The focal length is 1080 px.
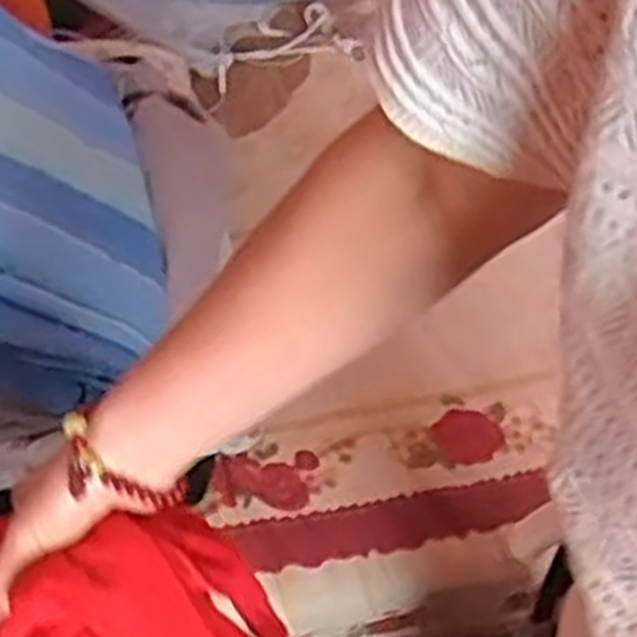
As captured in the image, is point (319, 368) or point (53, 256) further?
point (53, 256)

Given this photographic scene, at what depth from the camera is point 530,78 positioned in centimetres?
32.6

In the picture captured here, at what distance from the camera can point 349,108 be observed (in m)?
1.30

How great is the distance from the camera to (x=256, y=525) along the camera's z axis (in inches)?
38.35

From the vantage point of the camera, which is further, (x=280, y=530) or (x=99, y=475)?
(x=280, y=530)

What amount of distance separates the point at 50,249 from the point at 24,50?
254mm

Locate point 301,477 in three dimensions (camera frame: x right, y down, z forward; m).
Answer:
(-0.016, 0.147, 0.997)

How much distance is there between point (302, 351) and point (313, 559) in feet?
1.66

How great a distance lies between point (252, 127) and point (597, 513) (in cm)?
102.3

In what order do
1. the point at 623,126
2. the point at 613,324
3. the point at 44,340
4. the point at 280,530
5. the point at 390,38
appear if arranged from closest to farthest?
the point at 623,126
the point at 613,324
the point at 390,38
the point at 44,340
the point at 280,530

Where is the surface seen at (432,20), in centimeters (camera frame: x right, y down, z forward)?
(3.5, -9.2, 33.6)

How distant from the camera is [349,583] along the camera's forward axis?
3.142ft

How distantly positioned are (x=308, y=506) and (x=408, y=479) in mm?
97

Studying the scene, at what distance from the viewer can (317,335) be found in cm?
49.1

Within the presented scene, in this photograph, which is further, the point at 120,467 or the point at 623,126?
the point at 120,467

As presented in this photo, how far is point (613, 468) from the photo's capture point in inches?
12.27

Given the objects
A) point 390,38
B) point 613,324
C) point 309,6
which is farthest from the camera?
point 309,6

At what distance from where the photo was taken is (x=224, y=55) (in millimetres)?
1343

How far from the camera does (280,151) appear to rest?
123.4cm

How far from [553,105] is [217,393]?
24.0 centimetres

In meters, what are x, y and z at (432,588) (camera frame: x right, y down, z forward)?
(0.102, 0.242, 0.959)

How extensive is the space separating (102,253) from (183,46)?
19.60 inches

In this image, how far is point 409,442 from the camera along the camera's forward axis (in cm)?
101.7
